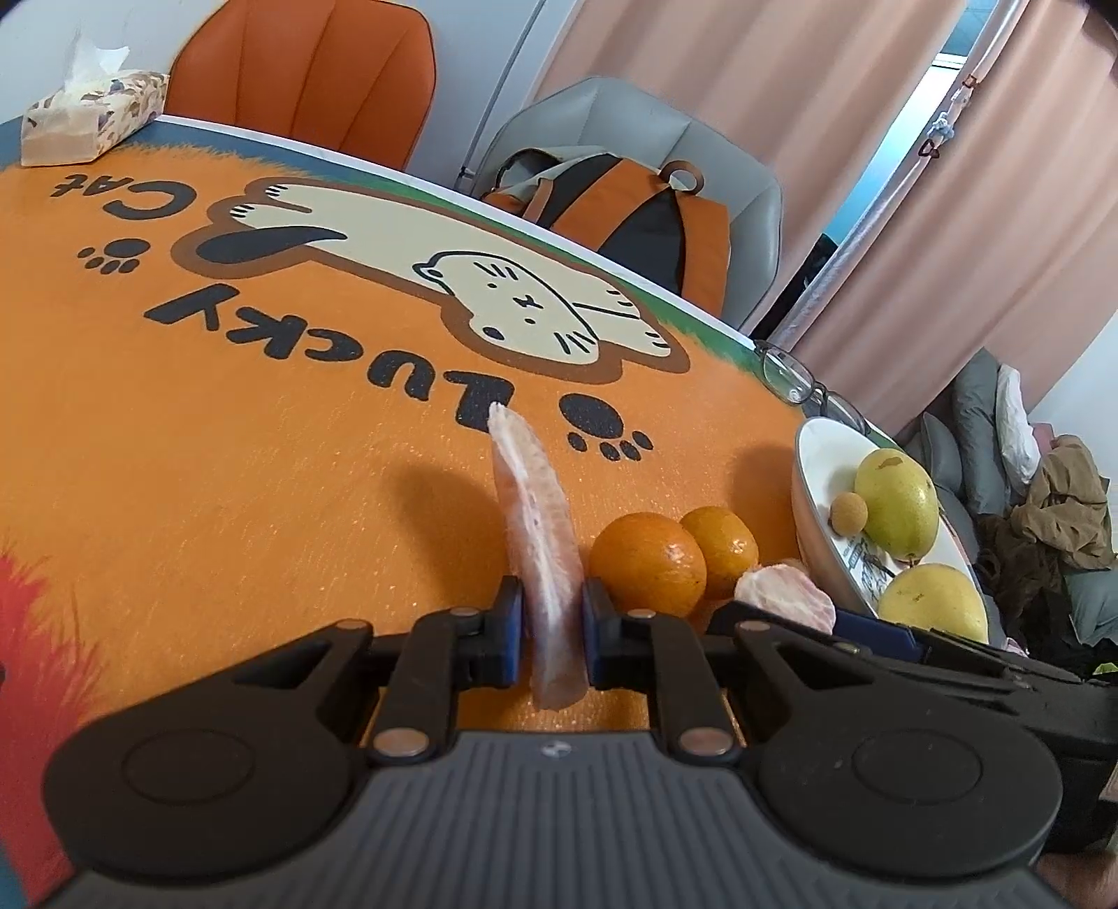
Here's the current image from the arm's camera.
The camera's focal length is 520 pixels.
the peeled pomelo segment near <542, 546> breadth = 1.9 cm.
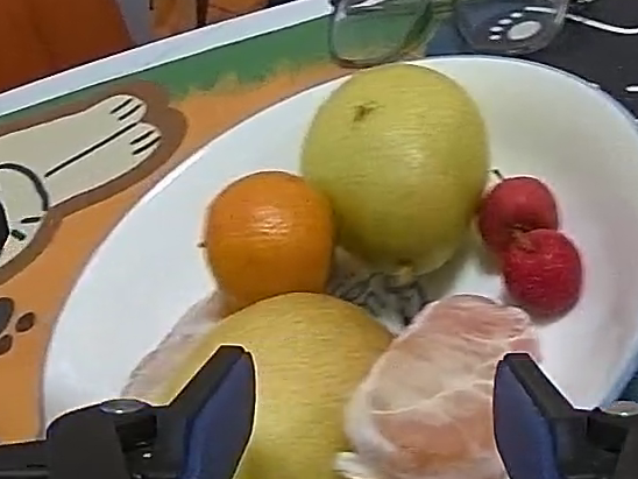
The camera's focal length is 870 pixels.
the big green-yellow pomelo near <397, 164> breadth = 5.9 cm.
